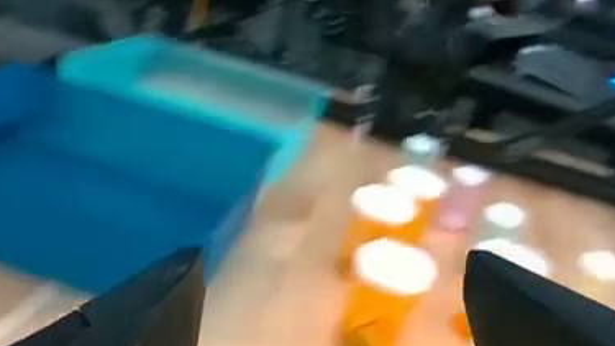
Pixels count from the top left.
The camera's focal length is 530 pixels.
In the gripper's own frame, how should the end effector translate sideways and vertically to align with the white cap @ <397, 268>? right: 5.8 centimetres, down: 10.7 centimetres
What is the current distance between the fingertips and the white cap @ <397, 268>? 22.8 centimetres
